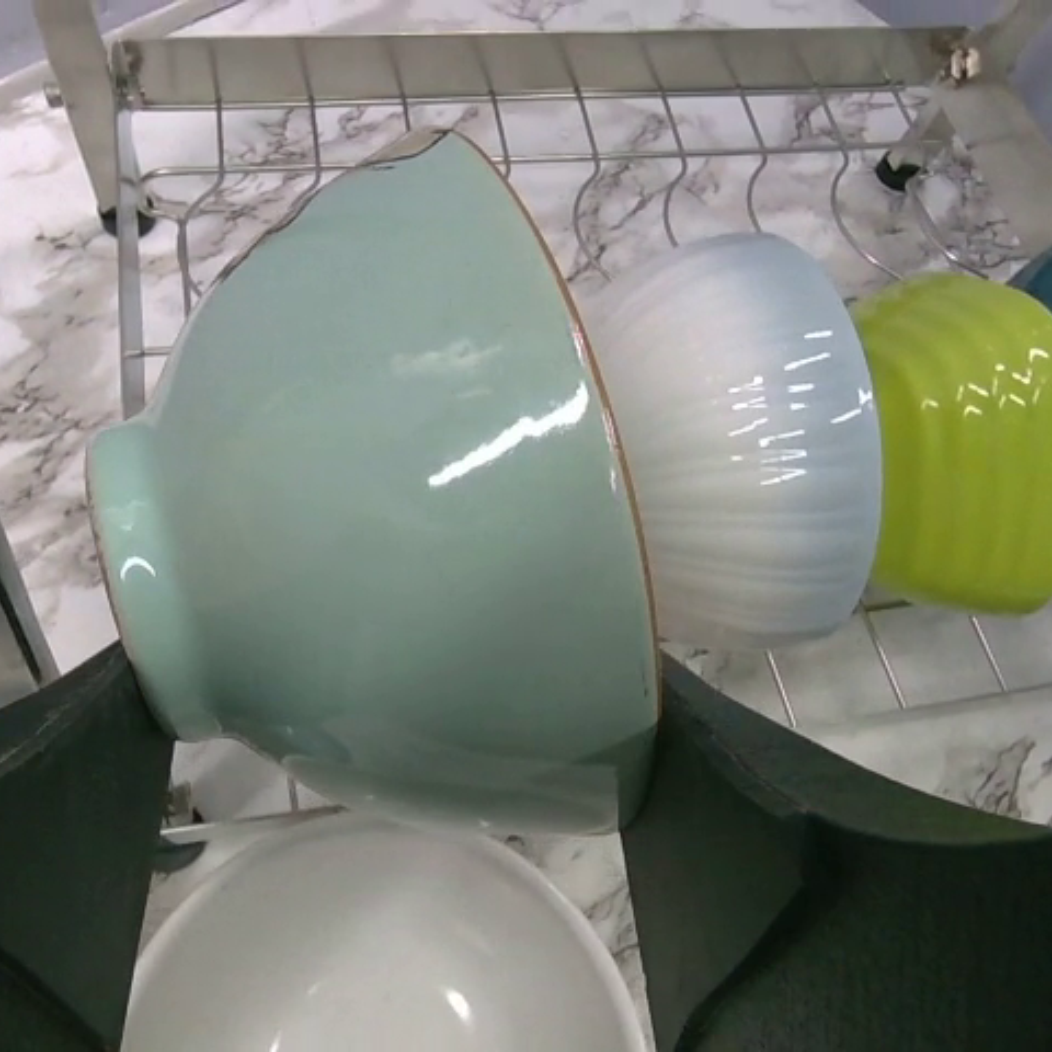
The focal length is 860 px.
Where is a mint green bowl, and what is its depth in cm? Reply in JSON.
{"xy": [364, 509], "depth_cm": 9.9}
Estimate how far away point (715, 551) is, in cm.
19.6
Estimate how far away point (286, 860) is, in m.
0.202
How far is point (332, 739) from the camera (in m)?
0.111
